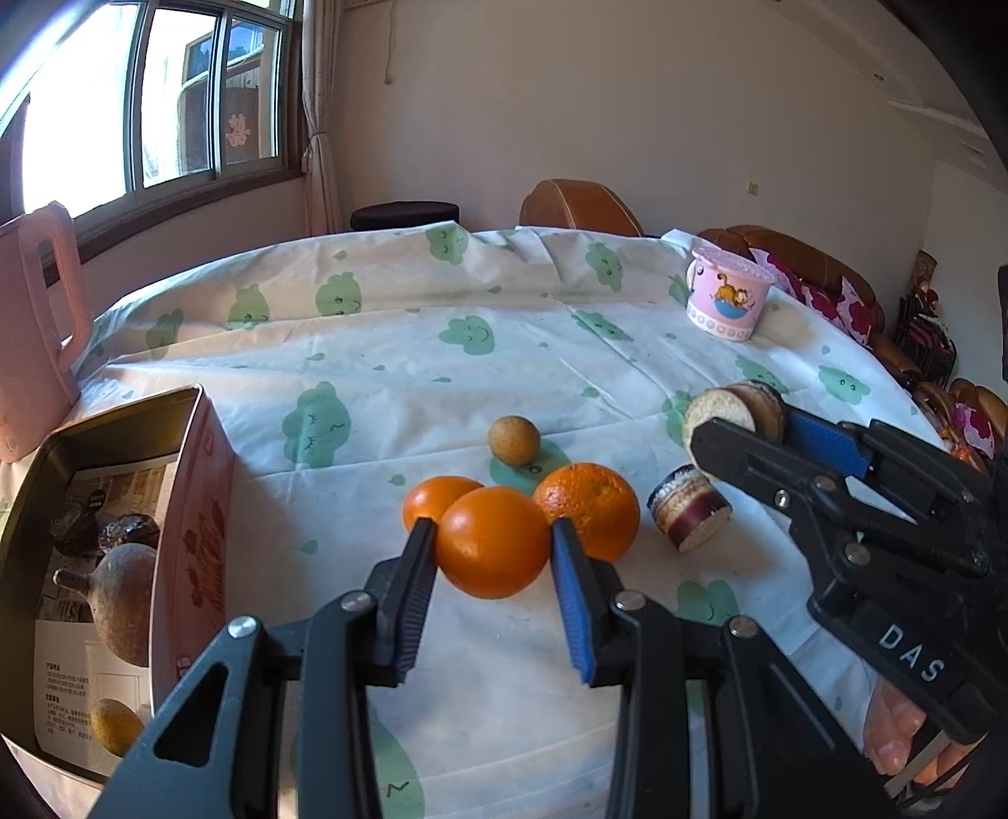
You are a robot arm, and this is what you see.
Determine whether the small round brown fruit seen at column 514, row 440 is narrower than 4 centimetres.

yes

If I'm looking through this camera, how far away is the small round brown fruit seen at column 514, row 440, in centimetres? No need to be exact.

~19 centimetres

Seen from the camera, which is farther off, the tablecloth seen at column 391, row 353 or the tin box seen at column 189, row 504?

the tablecloth

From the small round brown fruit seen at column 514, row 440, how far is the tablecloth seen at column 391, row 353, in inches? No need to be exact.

~5 inches

